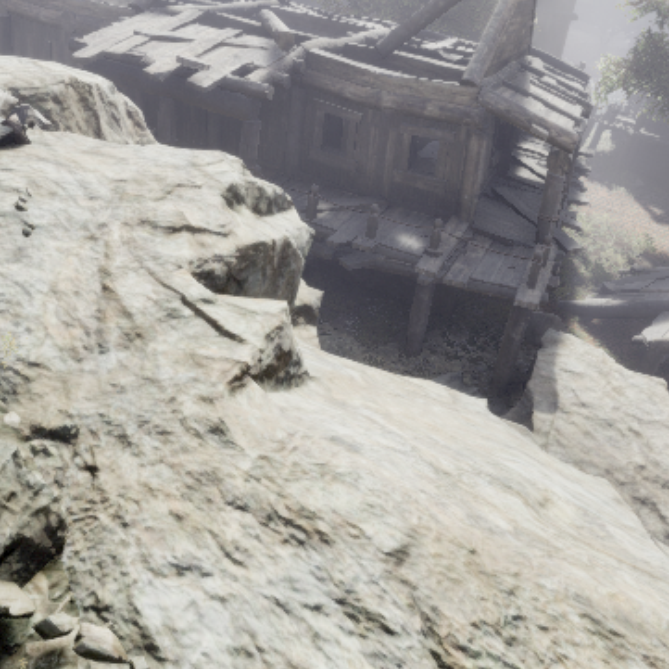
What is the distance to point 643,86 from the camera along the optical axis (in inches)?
978

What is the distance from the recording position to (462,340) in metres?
15.5

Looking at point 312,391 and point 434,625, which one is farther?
point 312,391

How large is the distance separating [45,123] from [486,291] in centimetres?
895

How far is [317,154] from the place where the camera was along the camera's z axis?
15.6 meters

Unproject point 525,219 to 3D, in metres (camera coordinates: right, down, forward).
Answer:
(5.19, -3.11, 16.04)

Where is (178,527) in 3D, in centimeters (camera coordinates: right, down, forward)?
(-66, 82, 252)

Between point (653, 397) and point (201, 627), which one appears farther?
point (653, 397)

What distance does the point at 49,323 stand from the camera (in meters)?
3.66

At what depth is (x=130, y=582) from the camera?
2292mm

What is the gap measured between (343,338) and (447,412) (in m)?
9.86

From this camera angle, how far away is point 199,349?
3.58 meters

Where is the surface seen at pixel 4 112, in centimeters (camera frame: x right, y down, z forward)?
(-367, -248, 677)

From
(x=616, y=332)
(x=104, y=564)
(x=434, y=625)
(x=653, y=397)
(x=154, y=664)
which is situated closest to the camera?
(x=154, y=664)

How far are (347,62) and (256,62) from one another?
223cm

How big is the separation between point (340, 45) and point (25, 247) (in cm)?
1474

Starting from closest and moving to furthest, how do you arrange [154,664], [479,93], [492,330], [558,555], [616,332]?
[154,664] → [558,555] → [479,93] → [492,330] → [616,332]

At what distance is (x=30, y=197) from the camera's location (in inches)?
193

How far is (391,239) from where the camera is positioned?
1373 cm

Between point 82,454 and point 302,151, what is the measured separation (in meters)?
14.1

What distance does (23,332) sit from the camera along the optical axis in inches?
138

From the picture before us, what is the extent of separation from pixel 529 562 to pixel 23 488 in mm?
2079
